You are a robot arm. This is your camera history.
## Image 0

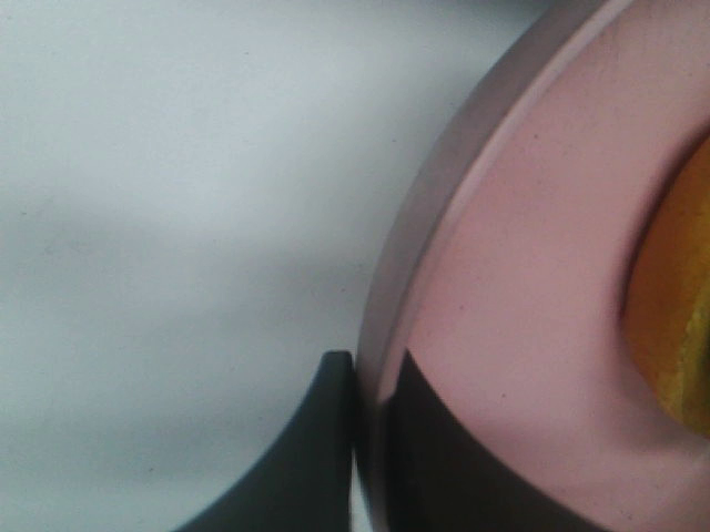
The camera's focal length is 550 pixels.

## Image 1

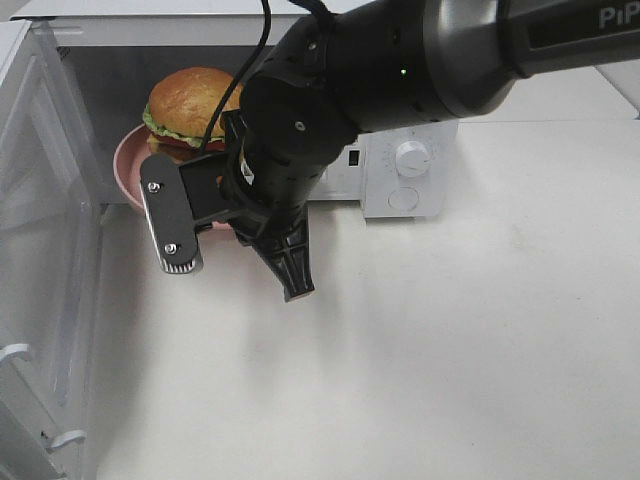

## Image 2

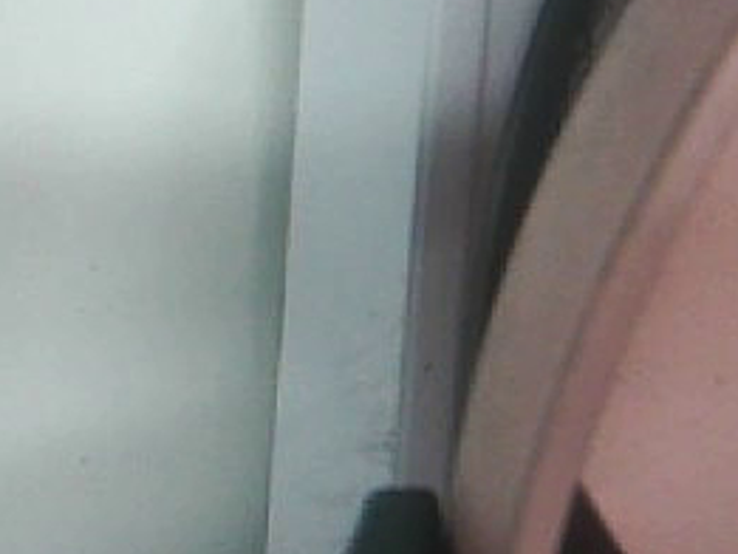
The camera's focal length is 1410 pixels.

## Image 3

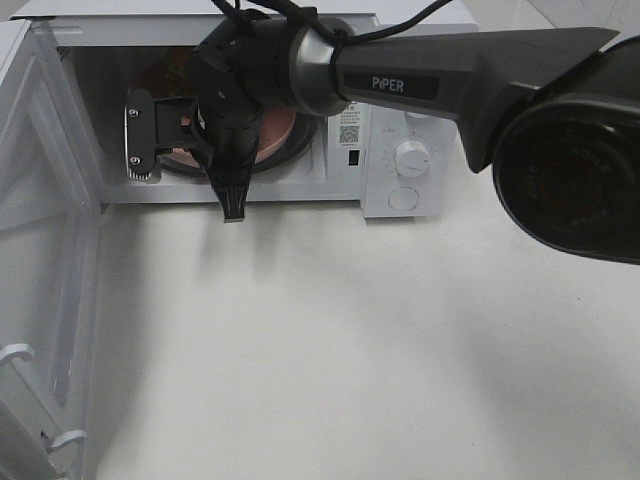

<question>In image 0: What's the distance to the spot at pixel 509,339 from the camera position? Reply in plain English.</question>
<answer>Along the camera's viewing axis, the spot at pixel 509,339 is 0.135 m out.</answer>
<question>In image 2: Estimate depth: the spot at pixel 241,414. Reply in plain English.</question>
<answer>Seen from the camera, the spot at pixel 241,414 lies at a depth of 0.202 m.</answer>
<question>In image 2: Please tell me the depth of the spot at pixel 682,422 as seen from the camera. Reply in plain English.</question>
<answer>The camera depth at the spot at pixel 682,422 is 0.119 m.</answer>
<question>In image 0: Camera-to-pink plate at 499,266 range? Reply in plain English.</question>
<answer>The image puts the pink plate at 499,266 at a depth of 0.126 m.</answer>
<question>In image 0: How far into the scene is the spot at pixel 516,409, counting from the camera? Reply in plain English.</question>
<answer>Along the camera's viewing axis, the spot at pixel 516,409 is 0.142 m out.</answer>
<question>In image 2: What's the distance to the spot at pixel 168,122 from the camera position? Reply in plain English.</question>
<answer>The camera sees the spot at pixel 168,122 at a depth of 0.189 m.</answer>
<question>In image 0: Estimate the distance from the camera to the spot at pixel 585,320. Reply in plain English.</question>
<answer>From where the picture was taken, the spot at pixel 585,320 is about 0.146 m away.</answer>
